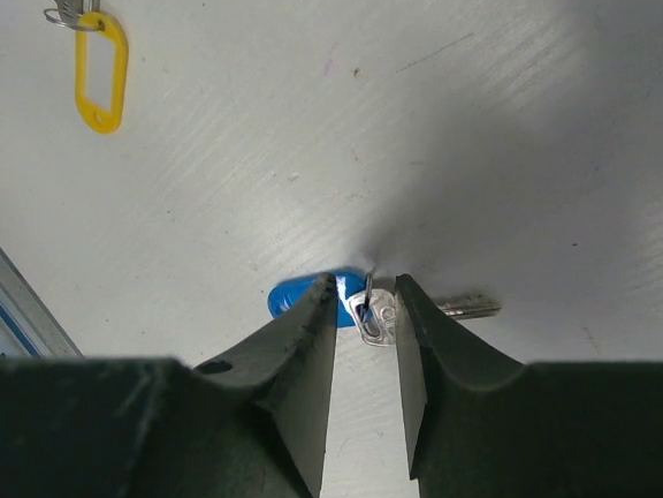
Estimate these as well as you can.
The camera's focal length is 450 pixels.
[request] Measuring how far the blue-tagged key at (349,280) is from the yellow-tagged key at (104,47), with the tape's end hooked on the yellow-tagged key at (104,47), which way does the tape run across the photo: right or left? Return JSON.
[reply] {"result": "right"}
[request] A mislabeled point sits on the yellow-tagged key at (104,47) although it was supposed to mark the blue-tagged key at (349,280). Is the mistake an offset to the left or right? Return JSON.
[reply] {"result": "left"}
